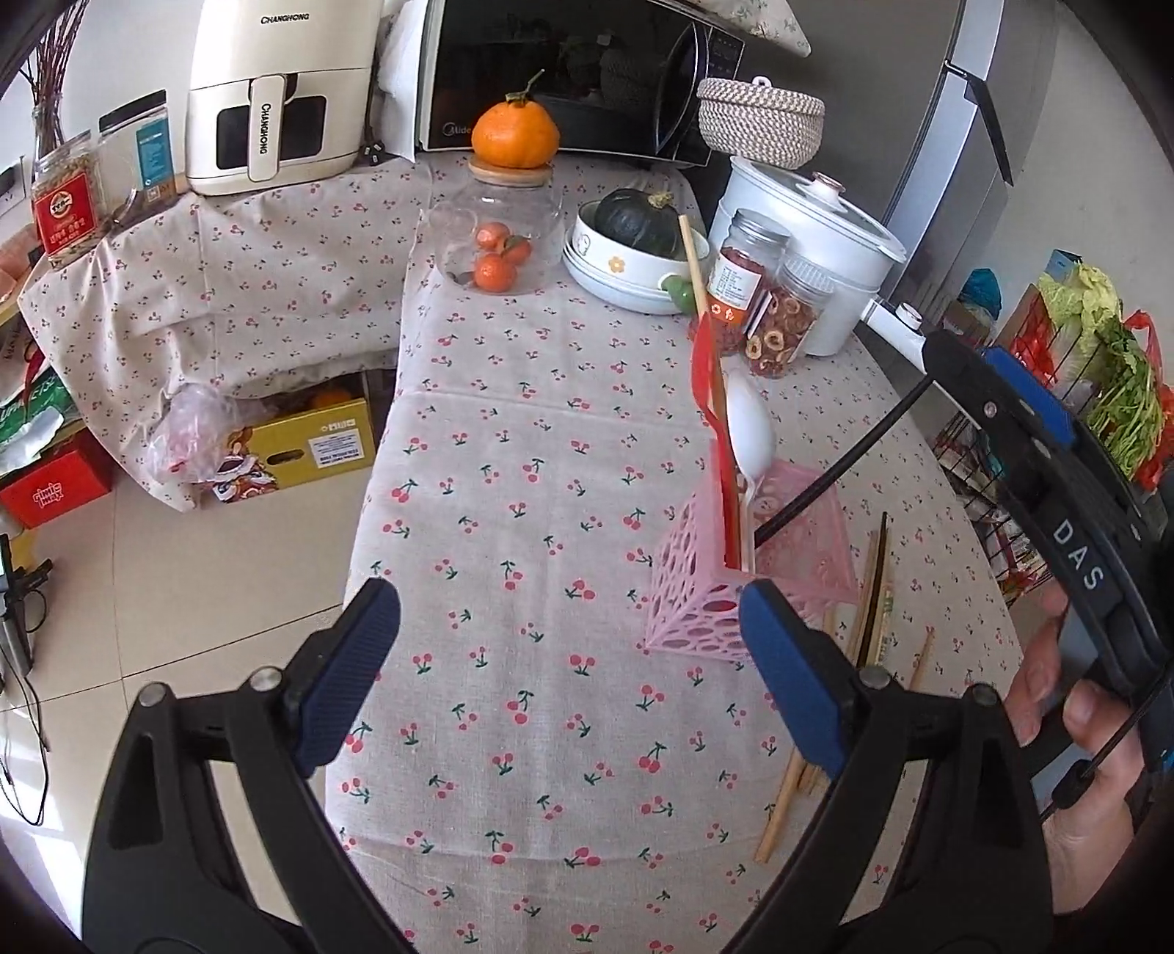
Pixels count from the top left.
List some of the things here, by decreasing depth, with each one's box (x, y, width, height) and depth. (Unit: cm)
yellow cardboard box: [211, 398, 164, 105], 54.0 cm
white bowl: [564, 246, 116, 70], 42.3 cm
dark green pumpkin: [594, 189, 89, 69], 40.0 cm
white bowl: [569, 200, 141, 90], 39.9 cm
glass jar: [429, 157, 137, 139], 39.6 cm
white woven basket: [698, 76, 127, 94], 37.2 cm
glass jar: [745, 253, 91, 125], 35.5 cm
glass jar: [707, 208, 83, 147], 35.0 cm
white electric pot: [710, 157, 198, 199], 34.4 cm
orange pumpkin: [472, 70, 88, 99], 31.9 cm
wooden chopstick: [679, 215, 63, 354], 20.1 cm
pink plastic basket: [645, 445, 213, 216], 18.6 cm
white plastic spoon: [725, 368, 52, 204], 18.5 cm

